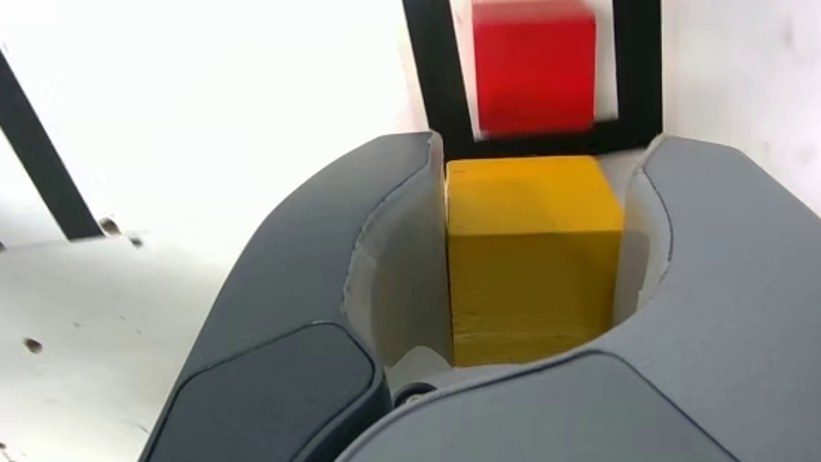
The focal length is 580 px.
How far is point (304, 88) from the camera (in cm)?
24.4
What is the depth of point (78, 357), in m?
0.33
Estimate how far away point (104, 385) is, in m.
0.34
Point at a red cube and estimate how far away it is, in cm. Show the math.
Position in the image: (536, 42)
Edge pixels: (475, 69), (595, 64)
Span in the image = sqrt((595 - 475)^2 + (69 - 64)^2) = 120 px
Physical span ≈ 4.1 cm
Depth = focal length * physical span / span in the image = 580 * 4.1 / 120 = 19.8 cm
